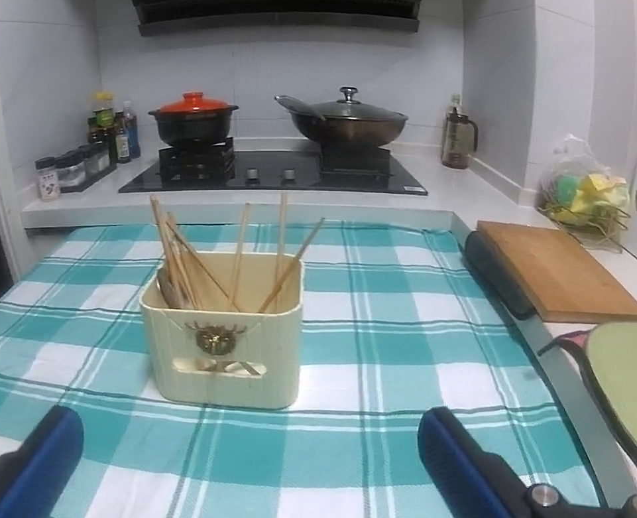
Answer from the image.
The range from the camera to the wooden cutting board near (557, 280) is 54.2 centimetres.
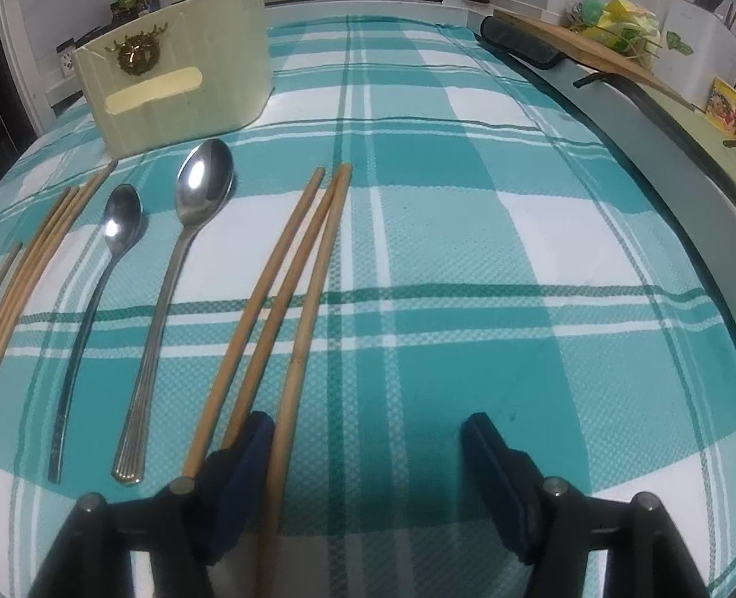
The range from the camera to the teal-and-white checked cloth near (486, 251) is 16.6 centimetres.
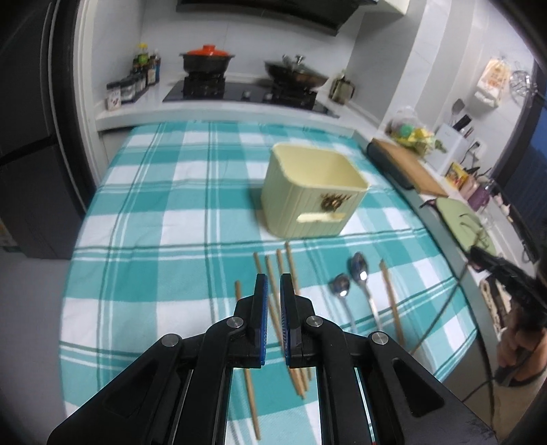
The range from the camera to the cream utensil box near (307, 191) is 29.9 centimetres.
